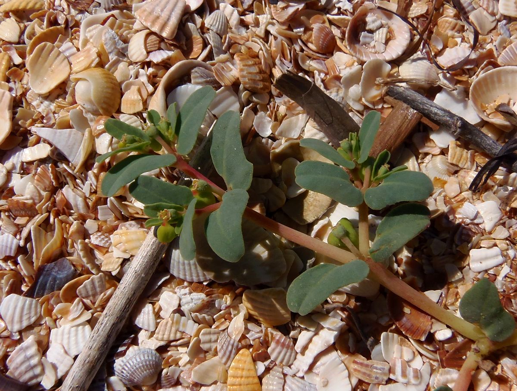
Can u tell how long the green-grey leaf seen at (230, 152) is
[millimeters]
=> 12 millimeters.
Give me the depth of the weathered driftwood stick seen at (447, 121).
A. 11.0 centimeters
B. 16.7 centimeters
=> A
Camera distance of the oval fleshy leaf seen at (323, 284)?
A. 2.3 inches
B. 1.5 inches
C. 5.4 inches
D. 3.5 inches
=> D
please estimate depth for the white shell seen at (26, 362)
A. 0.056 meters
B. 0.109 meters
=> B
